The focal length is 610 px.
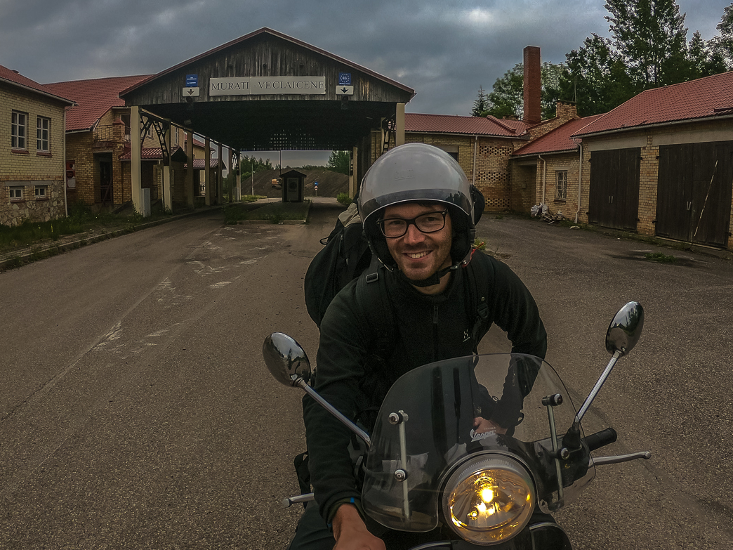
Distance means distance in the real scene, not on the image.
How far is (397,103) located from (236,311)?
15623mm

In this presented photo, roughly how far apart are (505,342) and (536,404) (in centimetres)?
552

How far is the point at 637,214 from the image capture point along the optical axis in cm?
1929

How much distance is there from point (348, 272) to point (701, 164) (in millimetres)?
16701

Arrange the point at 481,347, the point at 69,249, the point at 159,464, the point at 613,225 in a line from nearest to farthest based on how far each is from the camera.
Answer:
the point at 159,464
the point at 481,347
the point at 69,249
the point at 613,225

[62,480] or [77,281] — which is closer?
[62,480]

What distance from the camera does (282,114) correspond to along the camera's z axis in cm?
2937

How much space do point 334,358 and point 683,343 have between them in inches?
242

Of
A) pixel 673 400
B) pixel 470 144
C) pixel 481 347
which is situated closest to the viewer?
pixel 673 400

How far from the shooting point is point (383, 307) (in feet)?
6.59

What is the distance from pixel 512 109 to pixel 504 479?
5672cm

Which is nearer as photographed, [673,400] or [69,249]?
[673,400]

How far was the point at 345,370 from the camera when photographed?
1937mm

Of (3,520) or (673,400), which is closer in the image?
(3,520)

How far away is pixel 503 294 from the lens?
2.17m

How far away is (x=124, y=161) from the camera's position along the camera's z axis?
98.4 feet

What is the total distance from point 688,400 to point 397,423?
4465 millimetres

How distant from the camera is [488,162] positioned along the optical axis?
3157 centimetres

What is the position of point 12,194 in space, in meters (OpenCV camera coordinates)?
(-10.89, -2.48, 19.34)

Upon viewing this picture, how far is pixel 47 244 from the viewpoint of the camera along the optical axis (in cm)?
1469

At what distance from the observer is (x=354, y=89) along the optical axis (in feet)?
72.3

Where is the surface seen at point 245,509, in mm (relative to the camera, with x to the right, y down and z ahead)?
(-644, 1251, 3340)

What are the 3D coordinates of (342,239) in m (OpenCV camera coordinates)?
(-0.11, -0.16, 2.73)
